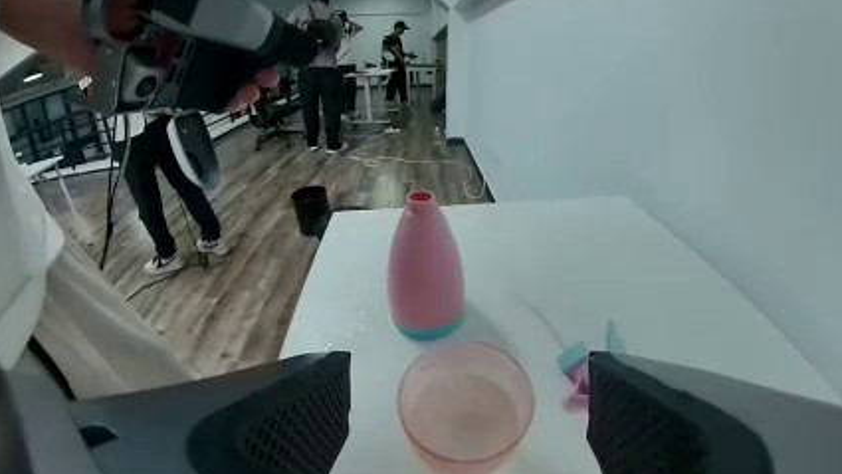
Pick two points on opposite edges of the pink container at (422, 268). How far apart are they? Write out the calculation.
True size ~ 7.1 cm
Edges: (387, 265), (460, 265)
Apparent size = 460 - 387 = 73 px
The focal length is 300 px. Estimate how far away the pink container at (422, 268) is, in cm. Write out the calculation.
Depth = focal length * true size / apparent size = 300 * 7.1 / 73 = 29.2 cm
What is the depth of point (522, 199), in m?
1.529
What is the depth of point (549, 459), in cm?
19.5
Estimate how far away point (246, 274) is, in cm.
147.2
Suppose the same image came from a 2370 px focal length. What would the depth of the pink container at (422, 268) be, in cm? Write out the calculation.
Depth = focal length * true size / apparent size = 2370 * 7.1 / 73 = 230.5 cm
